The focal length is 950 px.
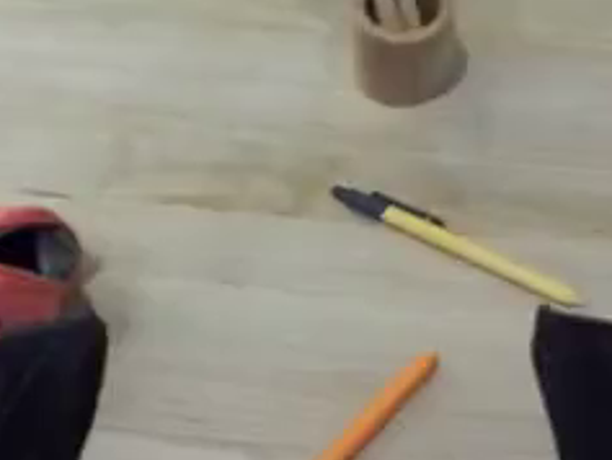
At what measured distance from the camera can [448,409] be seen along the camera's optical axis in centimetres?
46.7

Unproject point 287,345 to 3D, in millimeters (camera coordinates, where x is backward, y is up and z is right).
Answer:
(-490, -60, -9)

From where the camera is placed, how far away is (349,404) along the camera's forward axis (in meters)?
0.472

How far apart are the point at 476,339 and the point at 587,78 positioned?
0.600 feet

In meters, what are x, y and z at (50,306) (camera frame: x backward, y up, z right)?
(-0.472, -0.038, -0.128)

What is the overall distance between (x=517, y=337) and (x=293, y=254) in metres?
0.127

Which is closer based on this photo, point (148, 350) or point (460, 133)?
point (148, 350)

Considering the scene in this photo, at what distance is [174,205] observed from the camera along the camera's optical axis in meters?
0.538

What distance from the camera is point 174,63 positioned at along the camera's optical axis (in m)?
0.590

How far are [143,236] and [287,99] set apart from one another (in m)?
0.121

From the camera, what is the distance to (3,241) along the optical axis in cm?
47.0

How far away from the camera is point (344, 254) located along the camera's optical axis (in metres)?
0.514

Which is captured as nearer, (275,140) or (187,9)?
(275,140)

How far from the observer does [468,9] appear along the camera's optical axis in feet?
1.953

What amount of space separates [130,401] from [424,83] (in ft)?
0.797

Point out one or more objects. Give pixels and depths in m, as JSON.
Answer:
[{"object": "small brown cup", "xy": [409, 47], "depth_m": 0.515}]

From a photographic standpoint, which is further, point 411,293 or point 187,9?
point 187,9

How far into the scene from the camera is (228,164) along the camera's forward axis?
1.804 ft
